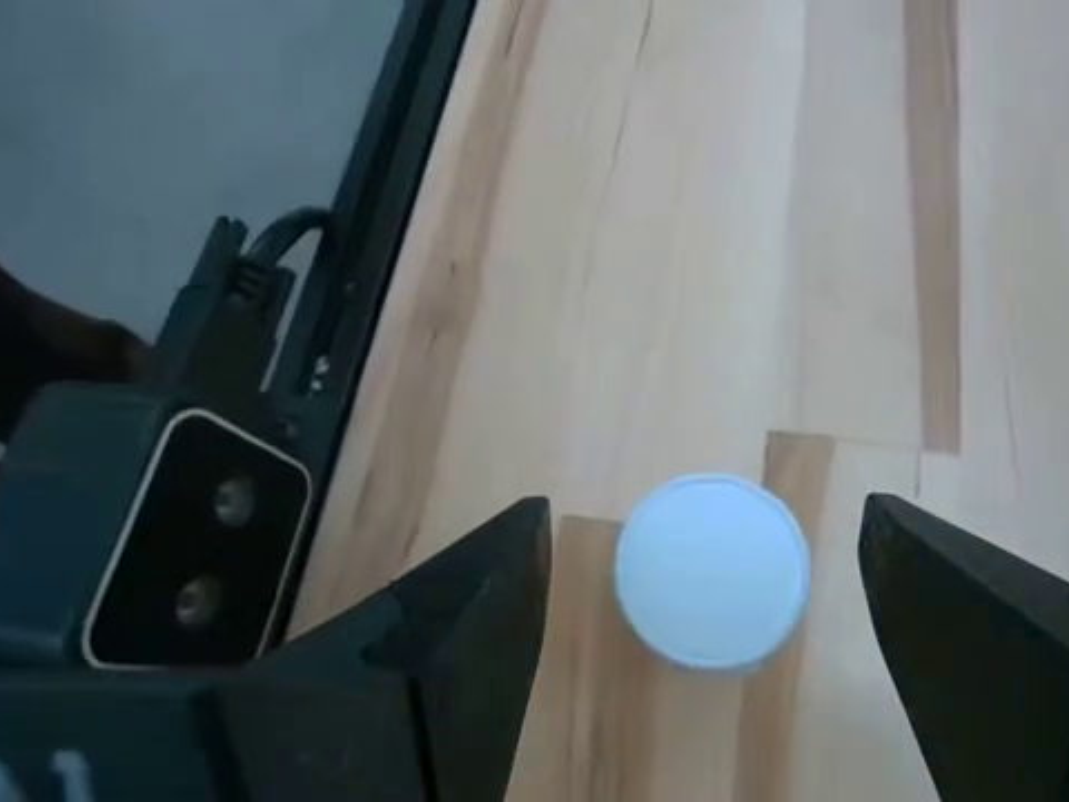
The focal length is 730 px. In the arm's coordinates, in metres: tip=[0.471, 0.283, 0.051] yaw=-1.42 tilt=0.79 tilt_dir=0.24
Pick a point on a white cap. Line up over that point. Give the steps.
White cap: at (713, 555)
Going straight down, the gripper lands at: (709, 524)
Error right in the picture ≈ 0.000 m
Error up in the picture ≈ -0.008 m
Picture right, in the arm's axes = (cos(yaw), sin(yaw)) = (cos(-1.42), sin(-1.42)) = (0.150, -0.989)
Picture up, in the arm's axes = (-sin(yaw), cos(yaw)) = (0.989, 0.150)
Move = error right × picture right + error up × picture up = 0.000 × (0.150, -0.989) + (-0.008) × (0.989, 0.150) = (-0.008, -0.001) m
Target = tip + move = (0.471, 0.283) + (-0.008, -0.001) = (0.463, 0.282) m
Distance to move = √((-0.008)² + (-0.001)²) = 0.008 m
Lined up already (within 0.02 m)? 0.008 < 0.02, so yes
